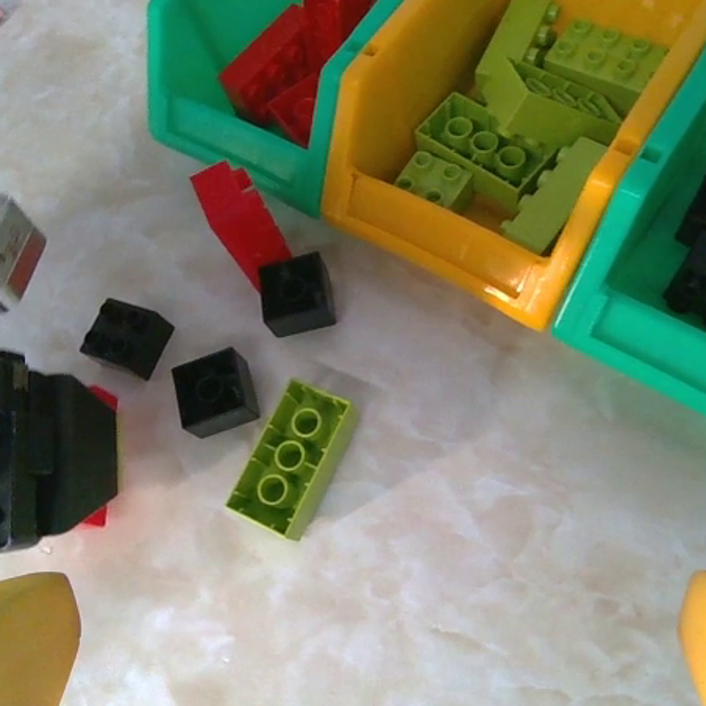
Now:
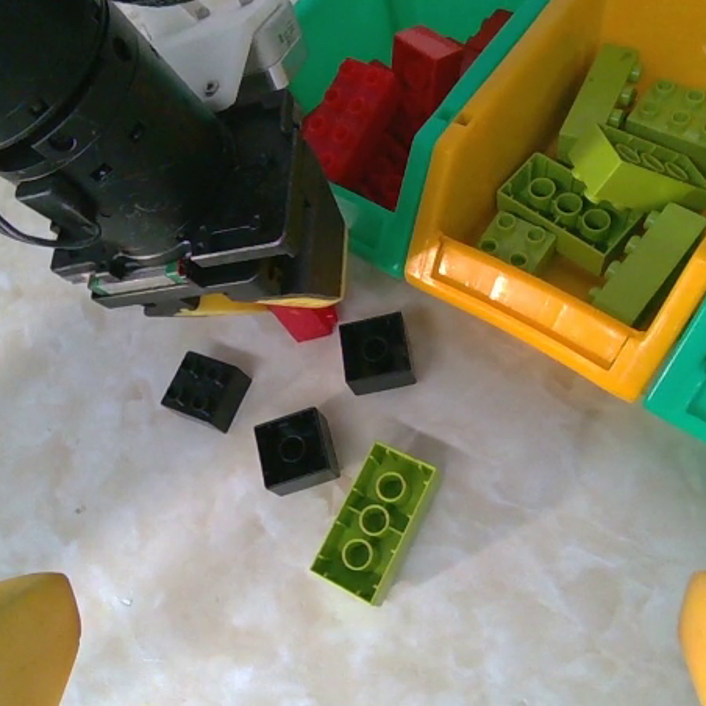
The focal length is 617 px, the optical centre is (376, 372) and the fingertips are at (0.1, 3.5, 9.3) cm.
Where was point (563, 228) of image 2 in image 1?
[478, 166]
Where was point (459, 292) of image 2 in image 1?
[374, 228]
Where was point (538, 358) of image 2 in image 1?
[454, 294]
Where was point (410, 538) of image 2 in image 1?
[327, 474]
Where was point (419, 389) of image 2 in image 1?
[339, 330]
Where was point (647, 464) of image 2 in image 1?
[560, 396]
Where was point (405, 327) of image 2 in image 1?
[324, 268]
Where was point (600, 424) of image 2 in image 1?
[516, 358]
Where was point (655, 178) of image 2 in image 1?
[565, 112]
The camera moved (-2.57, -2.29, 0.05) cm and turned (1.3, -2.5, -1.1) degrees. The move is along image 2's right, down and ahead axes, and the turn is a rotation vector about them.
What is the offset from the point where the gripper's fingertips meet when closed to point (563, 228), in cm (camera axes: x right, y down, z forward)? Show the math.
Same point in image 1: (478, 166)
Lens distortion: small
Corrected for the turn = (478, 166) rotated by (-1.3, 2.5, 1.1) degrees = (509, 182)
Parallax in x = 509 - 563 = -54 px
Pixels from centre = 509 - 376 = 133 px
Depth = (focal length · move right - pixels from centre · move ahead) / parallax = (617 · (-2.57) - 133 · 0.05) / (-54) = (-1585.69 - 6.65) / (-54) = -1592.34 / (-54) = 29.5 cm
Right of the camera = (x - centre x) · depth / focal length = (563 - 376) · 29.5 / 617 = 8.9 cm
Down from the camera = (y - centre y) · depth / focal length = (228 - 372) · 29.5 / 617 = -6.9 cm
From the fingertips = (right, down, depth) - fingertips = (8.9, -6.9, 29.5) - (0.1, 3.5, 9.3) = (8.8, -10.4, 20.2) cm
Between the fingers? no
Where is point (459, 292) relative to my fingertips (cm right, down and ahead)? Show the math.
Same point in image 1: (374, 228)
Lens distortion: small
Corrected for the turn = (374, 228) rotated by (-1.3, 2.5, 1.1) degrees = (403, 243)
Parallax in x = 403 - 459 = -56 px
Pixels from centre = 403 - 376 = 27 px
Depth = (focal length · move right - pixels from centre · move ahead) / parallax = (617 · (-2.57) - 27 · 0.05) / (-56) = (-1585.69 - 1.35) / (-56) = -1587.04 / (-56) = 28.3 cm
Right of the camera = (x - centre x) · depth / focal length = (459 - 376) · 28.3 / 617 = 3.8 cm
Down from the camera = (y - centre y) · depth / focal length = (292 - 372) · 28.3 / 617 = -3.7 cm
From the fingertips = (right, down, depth) - fingertips = (3.8, -3.7, 28.3) - (0.1, 3.5, 9.3) = (3.7, -7.2, 19.0) cm
Between the fingers? no
